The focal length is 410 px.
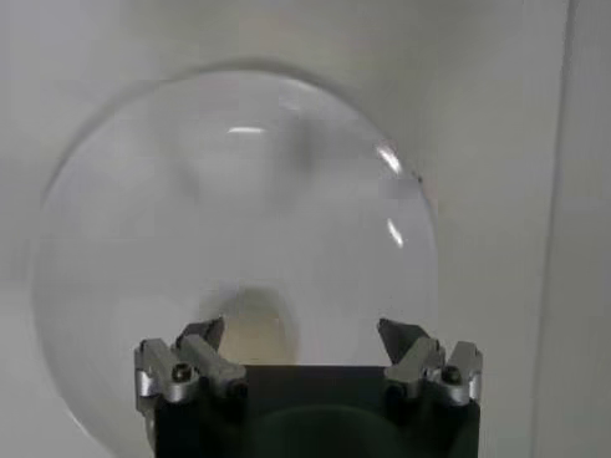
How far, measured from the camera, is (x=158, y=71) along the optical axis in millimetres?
321

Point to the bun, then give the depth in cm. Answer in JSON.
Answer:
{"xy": [250, 322], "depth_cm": 33.4}

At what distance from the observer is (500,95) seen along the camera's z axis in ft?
1.342

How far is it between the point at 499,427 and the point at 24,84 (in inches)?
20.09

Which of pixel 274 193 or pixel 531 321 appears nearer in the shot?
pixel 274 193

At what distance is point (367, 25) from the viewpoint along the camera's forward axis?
372mm

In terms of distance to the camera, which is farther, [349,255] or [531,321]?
[531,321]

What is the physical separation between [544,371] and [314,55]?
0.375 metres

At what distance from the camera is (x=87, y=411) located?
0.293 meters

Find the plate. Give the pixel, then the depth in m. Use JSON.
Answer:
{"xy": [131, 249], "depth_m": 0.309}

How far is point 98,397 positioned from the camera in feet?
0.976

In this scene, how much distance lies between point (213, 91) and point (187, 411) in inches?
10.06

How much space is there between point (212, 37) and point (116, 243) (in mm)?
185

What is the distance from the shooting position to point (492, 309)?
1.315 ft

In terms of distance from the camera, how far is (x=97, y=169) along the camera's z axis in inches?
11.50

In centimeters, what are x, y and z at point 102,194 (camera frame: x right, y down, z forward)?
(-15.2, -2.6, 29.7)

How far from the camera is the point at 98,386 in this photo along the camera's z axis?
0.298 metres

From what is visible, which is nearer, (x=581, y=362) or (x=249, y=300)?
(x=249, y=300)

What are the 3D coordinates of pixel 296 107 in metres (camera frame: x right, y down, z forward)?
(-0.008, -0.100, 0.338)
